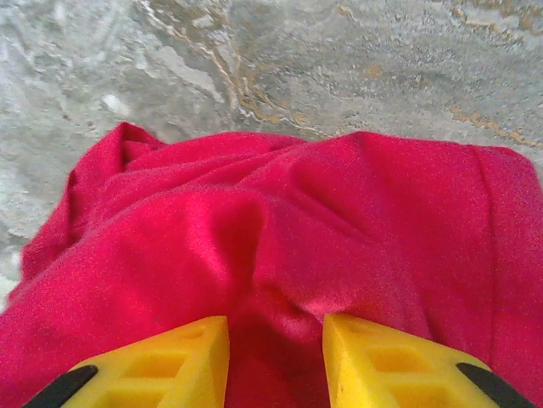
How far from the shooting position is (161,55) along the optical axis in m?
0.240

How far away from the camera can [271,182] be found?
0.336ft

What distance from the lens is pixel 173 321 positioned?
88mm

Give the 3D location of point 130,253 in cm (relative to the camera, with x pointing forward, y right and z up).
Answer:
(8.9, -3.8, -1.3)

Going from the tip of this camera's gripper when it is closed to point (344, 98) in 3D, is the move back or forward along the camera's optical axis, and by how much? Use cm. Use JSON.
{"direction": "forward", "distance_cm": 9.1}

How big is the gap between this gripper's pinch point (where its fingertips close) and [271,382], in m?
0.016

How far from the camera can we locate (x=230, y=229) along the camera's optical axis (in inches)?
3.43

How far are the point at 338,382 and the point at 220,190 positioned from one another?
2.16 inches

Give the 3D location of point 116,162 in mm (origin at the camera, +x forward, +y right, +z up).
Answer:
(213, -101, 27)

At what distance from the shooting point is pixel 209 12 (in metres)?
0.221

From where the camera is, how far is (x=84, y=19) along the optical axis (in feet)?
0.900

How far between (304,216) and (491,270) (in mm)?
66

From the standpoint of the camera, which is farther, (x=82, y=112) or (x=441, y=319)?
(x=82, y=112)

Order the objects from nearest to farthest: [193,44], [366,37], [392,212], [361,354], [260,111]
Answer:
[361,354], [392,212], [366,37], [260,111], [193,44]

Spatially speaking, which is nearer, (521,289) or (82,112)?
(521,289)

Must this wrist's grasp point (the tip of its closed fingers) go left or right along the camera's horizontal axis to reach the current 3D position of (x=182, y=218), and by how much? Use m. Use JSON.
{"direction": "left", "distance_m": 0.025}

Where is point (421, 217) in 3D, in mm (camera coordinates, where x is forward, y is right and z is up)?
(110, 50, -4)

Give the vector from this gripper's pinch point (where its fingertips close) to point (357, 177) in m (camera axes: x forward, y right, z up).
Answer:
(0.012, 0.026, 0.044)

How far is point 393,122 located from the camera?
174 mm

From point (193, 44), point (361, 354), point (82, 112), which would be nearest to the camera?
point (361, 354)

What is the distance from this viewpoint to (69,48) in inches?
11.18

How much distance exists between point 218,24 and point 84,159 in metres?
0.127

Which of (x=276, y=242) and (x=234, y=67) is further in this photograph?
(x=234, y=67)

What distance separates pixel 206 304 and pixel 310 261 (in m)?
0.030

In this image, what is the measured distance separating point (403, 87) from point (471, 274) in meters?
0.106

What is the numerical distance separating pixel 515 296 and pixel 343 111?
12.1 centimetres

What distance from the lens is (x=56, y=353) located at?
86 millimetres
